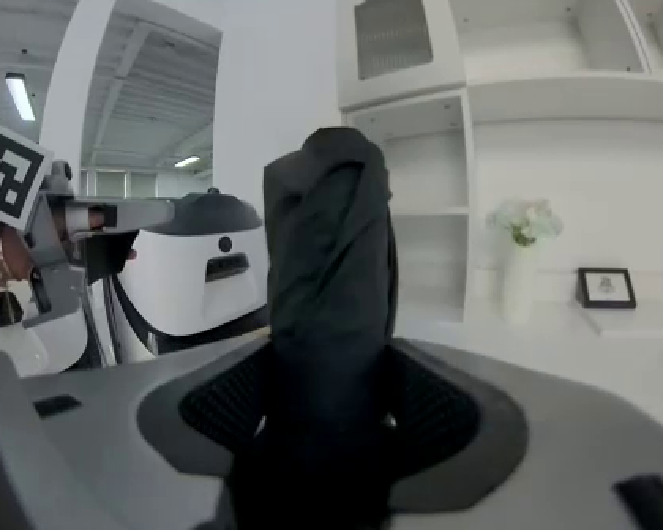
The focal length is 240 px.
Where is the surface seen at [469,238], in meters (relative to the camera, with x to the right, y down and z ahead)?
(0.267, -0.043, 0.420)

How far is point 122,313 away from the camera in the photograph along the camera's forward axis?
0.610 metres

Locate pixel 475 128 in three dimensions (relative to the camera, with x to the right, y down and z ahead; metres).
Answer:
(0.416, -0.373, 0.539)

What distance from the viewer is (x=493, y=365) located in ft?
0.251

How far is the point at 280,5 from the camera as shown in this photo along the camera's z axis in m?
0.789

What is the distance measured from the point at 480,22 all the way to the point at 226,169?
1353mm

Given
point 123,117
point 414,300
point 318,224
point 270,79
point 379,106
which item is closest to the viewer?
point 318,224

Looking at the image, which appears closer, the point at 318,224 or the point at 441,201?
the point at 318,224

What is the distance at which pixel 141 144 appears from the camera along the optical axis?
343.2 cm

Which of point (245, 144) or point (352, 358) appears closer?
point (352, 358)

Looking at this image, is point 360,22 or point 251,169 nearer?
point 360,22

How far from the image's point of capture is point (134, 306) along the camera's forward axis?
58.6cm

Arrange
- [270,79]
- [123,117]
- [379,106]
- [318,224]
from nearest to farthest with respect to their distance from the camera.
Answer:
[318,224]
[379,106]
[270,79]
[123,117]

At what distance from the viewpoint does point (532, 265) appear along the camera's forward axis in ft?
1.345

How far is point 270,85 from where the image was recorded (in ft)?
3.030

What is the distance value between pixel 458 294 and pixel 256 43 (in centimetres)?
153.1

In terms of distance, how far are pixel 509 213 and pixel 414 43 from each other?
1.363ft

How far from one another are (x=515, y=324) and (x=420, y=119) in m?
0.529

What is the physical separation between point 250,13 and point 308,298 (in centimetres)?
179.6

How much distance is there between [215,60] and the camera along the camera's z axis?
1593mm

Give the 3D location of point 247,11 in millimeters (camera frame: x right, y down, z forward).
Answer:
(-550, -1551, 929)

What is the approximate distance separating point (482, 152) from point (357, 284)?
0.686 metres

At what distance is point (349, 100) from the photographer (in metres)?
0.471
